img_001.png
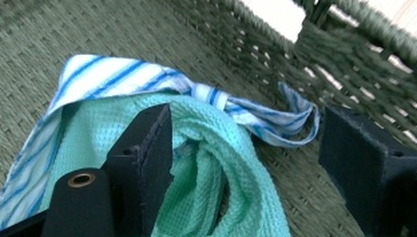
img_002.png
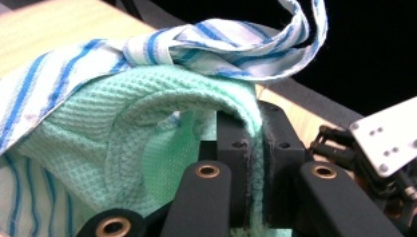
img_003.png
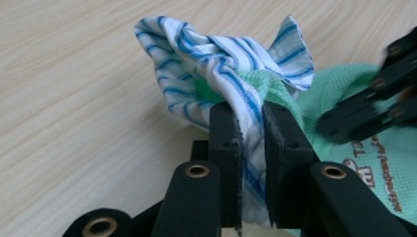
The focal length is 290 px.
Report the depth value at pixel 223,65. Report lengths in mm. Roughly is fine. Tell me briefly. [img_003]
Roughly 107 millimeters.
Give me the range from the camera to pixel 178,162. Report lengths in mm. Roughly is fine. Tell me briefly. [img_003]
Its depth is about 199 millimeters.
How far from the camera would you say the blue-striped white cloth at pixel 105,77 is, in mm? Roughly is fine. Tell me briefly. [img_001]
Maybe 142 millimeters.
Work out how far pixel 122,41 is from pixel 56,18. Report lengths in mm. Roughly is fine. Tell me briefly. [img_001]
The distance is about 63 millimeters.
